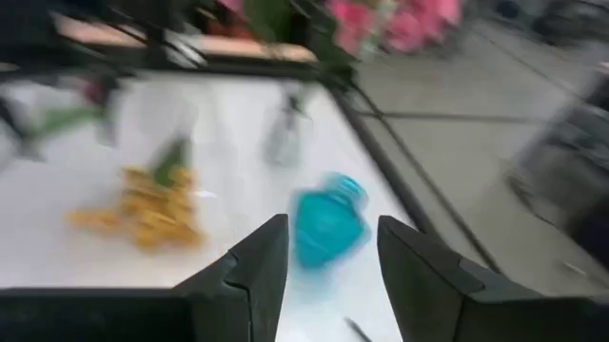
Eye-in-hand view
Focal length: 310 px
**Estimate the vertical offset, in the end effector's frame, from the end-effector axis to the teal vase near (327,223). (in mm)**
down: 104 mm

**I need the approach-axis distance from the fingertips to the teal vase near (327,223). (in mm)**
180 mm

